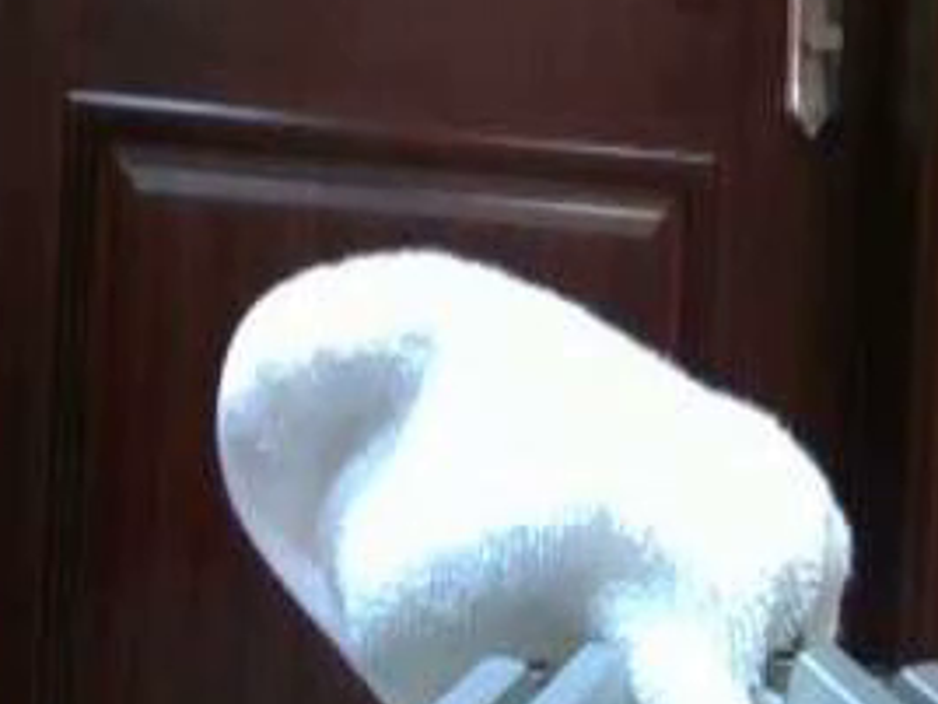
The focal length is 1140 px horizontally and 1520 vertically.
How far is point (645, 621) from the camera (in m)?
0.175
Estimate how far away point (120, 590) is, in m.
0.754
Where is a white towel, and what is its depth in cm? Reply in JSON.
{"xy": [467, 471], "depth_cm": 18.9}
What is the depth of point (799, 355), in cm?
82.8
